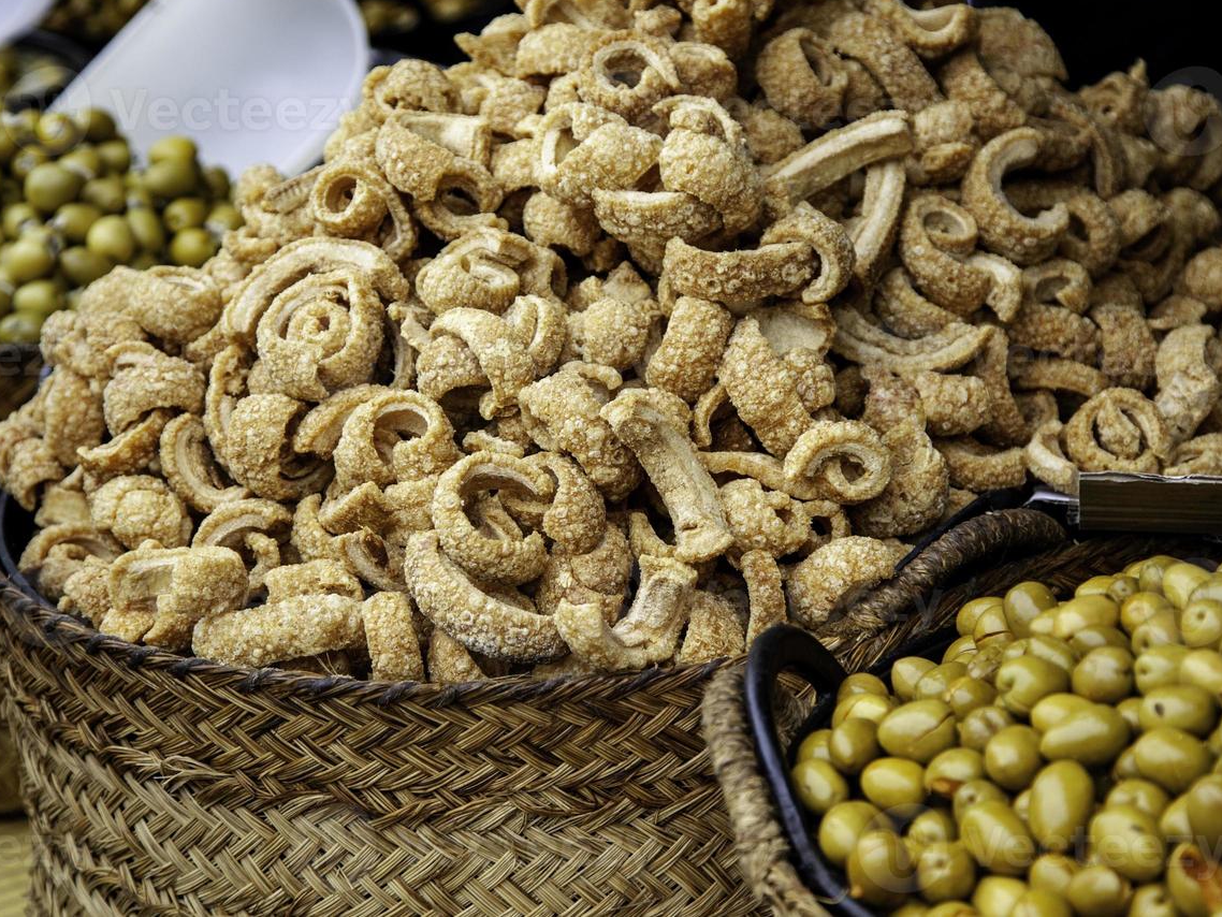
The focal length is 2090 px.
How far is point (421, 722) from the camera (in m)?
0.593
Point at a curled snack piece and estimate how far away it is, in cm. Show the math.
Pixel: (671, 467)
Endpoints: (631, 389), (715, 554)
Span in pixels = √((715 − 631)² + (554 − 389)²) = 185 px
True span ≈ 5.7 cm
Depth = focal length × true span ÷ span in pixels = 2090 × 5.7 ÷ 185 = 64.4 cm
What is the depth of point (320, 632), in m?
0.619
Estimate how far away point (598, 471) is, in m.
0.645
